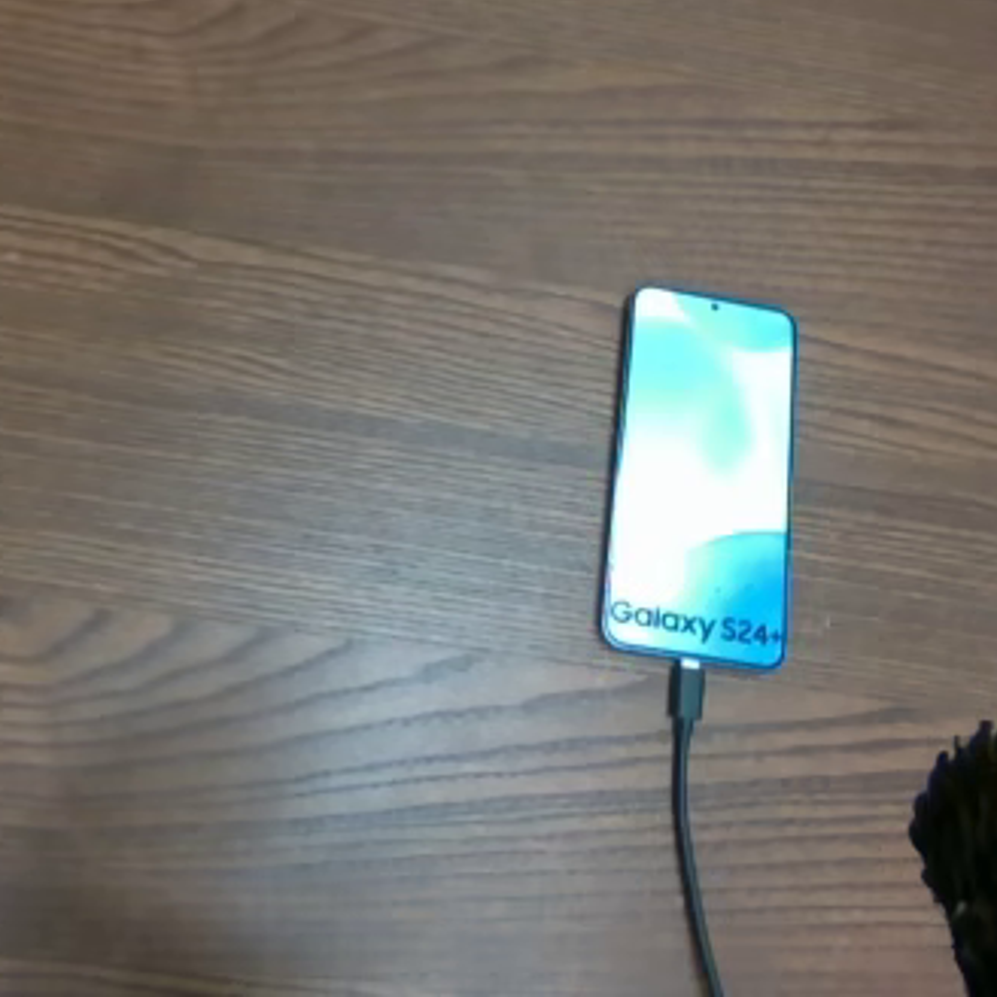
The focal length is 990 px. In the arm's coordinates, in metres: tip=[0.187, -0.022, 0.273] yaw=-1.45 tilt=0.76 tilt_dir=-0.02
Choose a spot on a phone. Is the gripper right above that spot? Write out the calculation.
Phone: pixel (700, 496)
Going straight down, the gripper lands at: (282, 765)
Gap right in the image: about 0.167 m
Gap up in the image: about 0.108 m
Image right, in the arm's axes = (cos(yaw), sin(yaw)) = (cos(-1.45), sin(-1.45)) = (0.121, -0.993)
Image up, in the arm's axes = (-sin(yaw), cos(yaw)) = (0.993, 0.121)
Move = gap right * image right + gap up * image up = 0.167 * (0.121, -0.993) + 0.108 * (0.993, 0.121) = (0.127, -0.153) m
Target = tip + move = (0.187, -0.022) + (0.127, -0.153) = (0.314, -0.175) m
Length of the move = sqrt(0.127^2 + (-0.153)^2) = 0.199 m
Lined up (within 0.02 m)? 0.199 >= 0.02, so no
